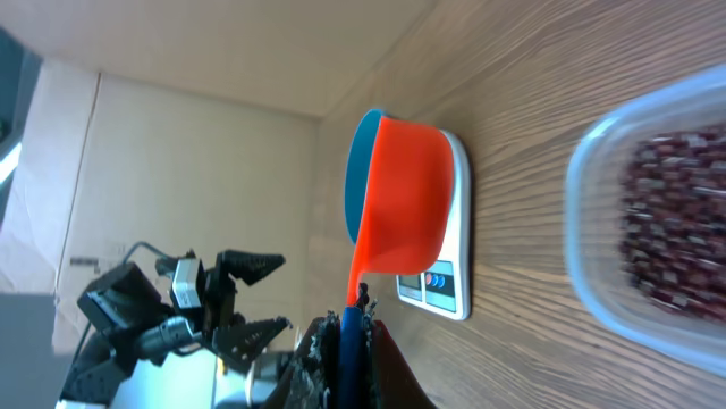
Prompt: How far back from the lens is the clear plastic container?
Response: 20.2 centimeters

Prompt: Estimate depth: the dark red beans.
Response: 17.9 centimeters

